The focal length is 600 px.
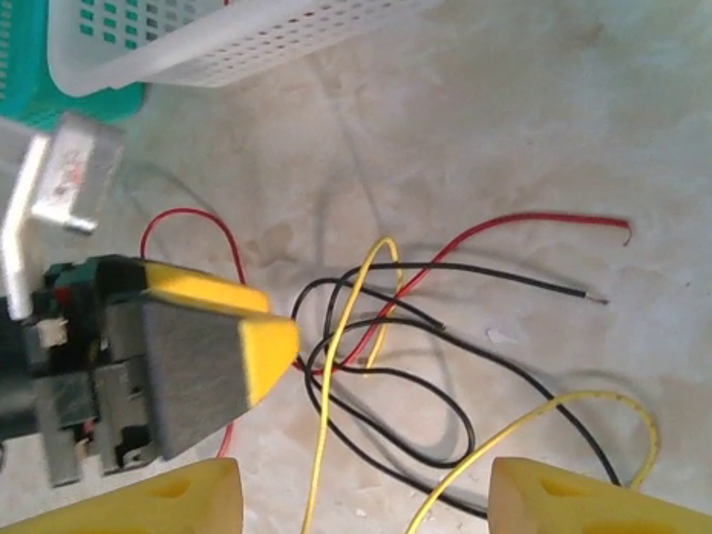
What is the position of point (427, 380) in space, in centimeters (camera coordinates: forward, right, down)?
(31.6, 3.8, 5.9)

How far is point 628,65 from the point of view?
0.908 ft

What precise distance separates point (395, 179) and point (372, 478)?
0.165 m

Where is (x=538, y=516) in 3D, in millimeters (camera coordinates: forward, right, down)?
(72, 22, 30)

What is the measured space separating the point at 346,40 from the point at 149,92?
19.1cm

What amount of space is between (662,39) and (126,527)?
0.958 ft

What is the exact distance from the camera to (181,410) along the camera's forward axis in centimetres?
21.7

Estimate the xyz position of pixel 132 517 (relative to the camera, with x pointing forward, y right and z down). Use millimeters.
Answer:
(72, -27, 30)

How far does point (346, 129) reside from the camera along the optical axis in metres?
0.364

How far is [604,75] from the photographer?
28.2 centimetres

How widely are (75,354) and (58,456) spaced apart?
0.036 meters

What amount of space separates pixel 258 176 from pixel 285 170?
0.024 m

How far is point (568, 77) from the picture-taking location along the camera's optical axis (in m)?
0.292

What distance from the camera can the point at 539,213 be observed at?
29.2 cm

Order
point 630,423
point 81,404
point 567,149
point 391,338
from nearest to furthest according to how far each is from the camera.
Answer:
point 81,404 → point 630,423 → point 567,149 → point 391,338

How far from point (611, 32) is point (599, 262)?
0.361 feet

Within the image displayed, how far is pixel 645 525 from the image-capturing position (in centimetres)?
7.1

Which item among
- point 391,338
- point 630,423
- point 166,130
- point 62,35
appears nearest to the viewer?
point 630,423

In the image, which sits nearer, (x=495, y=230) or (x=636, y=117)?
(x=636, y=117)

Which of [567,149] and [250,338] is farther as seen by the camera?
[567,149]

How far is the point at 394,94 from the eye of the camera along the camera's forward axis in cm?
34.8

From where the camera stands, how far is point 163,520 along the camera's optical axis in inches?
2.79
